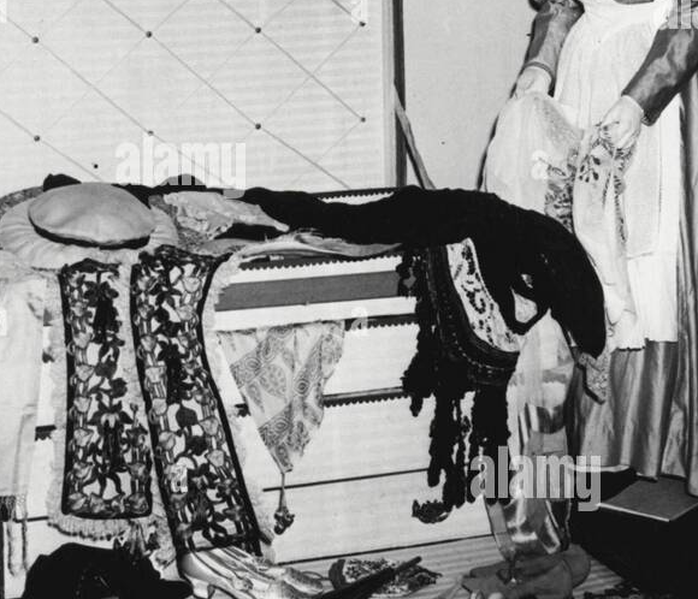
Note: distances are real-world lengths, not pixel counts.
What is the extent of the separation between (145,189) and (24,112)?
41 centimetres

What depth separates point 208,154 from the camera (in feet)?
15.4

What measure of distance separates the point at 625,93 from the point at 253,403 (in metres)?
1.23

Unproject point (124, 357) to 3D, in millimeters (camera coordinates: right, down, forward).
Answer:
(-492, 129, 3661)

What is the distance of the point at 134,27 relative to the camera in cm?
454

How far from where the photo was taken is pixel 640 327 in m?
4.45

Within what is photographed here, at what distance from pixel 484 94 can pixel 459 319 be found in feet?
4.47

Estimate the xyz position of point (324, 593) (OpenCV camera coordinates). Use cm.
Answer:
(-6, 65, 377)

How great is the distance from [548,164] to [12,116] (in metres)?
1.41

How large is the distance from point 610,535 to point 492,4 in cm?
166

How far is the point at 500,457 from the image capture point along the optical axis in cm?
411

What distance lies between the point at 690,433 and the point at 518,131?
970 millimetres

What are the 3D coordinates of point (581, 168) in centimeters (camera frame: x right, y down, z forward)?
(58, -33, 429)

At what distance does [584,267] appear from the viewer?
400 centimetres

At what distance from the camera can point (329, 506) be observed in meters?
4.00

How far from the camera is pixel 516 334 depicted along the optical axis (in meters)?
4.02

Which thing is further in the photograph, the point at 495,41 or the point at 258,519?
the point at 495,41

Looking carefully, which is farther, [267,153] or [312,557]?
[267,153]

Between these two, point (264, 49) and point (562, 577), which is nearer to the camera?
point (562, 577)

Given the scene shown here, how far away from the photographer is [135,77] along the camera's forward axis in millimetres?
4566

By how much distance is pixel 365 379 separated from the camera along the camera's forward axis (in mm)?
3990
